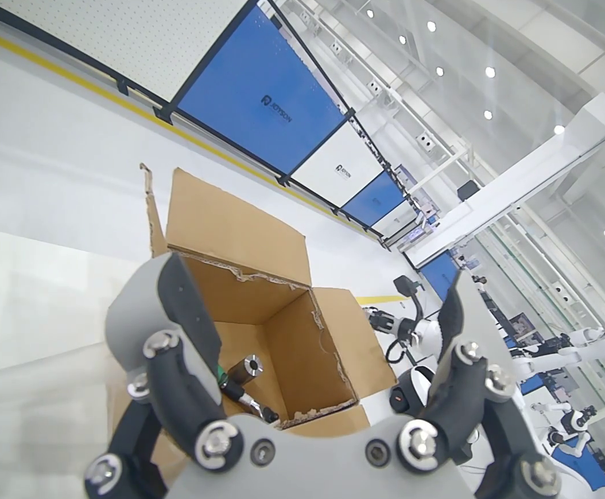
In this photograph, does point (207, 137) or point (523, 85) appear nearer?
point (207, 137)

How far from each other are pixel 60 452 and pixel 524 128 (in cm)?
733.1

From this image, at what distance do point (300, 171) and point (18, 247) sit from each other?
10.105 feet

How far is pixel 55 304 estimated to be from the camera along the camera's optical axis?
360 mm

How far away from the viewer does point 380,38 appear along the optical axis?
21.640 feet

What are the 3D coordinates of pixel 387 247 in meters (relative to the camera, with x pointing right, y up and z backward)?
(1.785, 0.041, -5.678)

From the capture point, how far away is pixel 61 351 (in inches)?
13.12

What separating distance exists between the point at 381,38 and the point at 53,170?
7.85 m

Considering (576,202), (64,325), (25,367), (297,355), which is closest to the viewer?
(25,367)

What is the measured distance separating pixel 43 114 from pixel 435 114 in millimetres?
7180

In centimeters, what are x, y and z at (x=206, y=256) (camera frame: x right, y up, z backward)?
(-13.4, -1.0, -39.2)

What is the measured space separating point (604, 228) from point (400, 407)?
256.21 inches

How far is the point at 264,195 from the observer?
269.2cm

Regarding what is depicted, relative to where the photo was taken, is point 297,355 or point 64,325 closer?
point 64,325

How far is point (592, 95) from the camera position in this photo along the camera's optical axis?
3932 mm

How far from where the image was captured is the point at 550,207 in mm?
5819

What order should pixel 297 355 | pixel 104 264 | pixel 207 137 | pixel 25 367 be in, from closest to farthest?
pixel 25 367 → pixel 104 264 → pixel 297 355 → pixel 207 137

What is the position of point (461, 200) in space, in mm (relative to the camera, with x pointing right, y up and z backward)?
(3430, 1062, -5706)

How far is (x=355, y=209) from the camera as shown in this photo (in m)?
4.47

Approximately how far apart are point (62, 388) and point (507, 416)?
0.43m

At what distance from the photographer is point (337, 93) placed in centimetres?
264.5

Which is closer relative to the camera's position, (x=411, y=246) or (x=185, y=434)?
(x=185, y=434)

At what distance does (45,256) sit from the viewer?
0.39 metres
